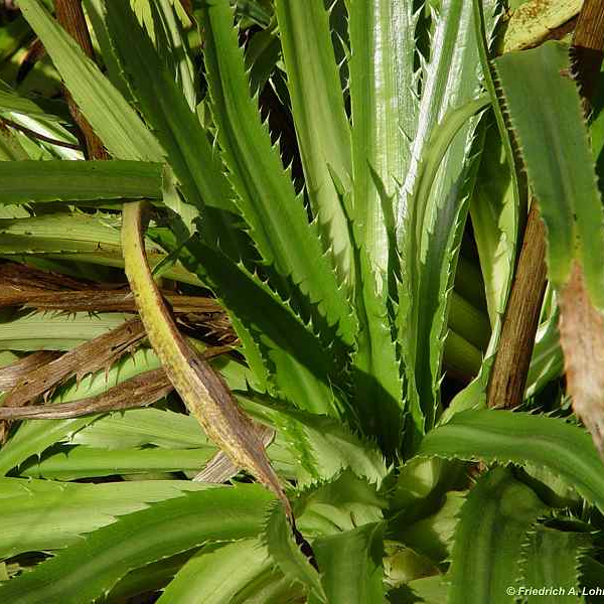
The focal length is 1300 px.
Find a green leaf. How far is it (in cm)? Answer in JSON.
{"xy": [559, 162], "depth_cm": 100.8}
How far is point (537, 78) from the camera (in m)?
1.085
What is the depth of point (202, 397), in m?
1.110
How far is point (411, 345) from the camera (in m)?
1.475
